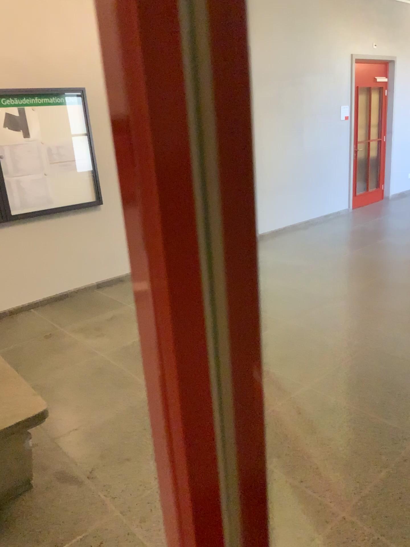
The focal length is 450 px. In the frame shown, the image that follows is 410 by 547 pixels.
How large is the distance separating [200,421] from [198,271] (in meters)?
0.09

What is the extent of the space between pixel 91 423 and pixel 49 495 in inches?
20.7

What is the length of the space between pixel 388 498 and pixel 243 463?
1940 mm

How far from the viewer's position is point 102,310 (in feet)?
14.0

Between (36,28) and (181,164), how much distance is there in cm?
463

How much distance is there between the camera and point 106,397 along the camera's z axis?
2.83 meters

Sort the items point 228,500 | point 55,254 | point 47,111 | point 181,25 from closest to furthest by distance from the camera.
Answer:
point 181,25 < point 228,500 < point 47,111 < point 55,254

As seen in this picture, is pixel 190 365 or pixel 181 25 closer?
pixel 181 25

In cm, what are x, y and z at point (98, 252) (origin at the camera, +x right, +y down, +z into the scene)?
(-112, -16, 482)

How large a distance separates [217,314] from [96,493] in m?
2.12

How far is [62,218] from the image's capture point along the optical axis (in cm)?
448

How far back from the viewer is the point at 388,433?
2232 mm

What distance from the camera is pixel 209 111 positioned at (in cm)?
23

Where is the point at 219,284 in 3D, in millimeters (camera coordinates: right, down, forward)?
(9, 9, 258)

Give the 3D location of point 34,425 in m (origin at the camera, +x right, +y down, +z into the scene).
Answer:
(-0.75, 0.69, 2.00)

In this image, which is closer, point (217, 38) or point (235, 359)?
point (217, 38)

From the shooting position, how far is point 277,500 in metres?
1.85

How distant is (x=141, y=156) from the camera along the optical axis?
0.27m

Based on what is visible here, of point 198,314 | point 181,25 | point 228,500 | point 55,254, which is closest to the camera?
point 181,25

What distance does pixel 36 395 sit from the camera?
2.15m

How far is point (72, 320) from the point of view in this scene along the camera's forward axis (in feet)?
13.3

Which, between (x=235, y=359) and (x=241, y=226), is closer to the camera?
(x=241, y=226)

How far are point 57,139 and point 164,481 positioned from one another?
4411 millimetres
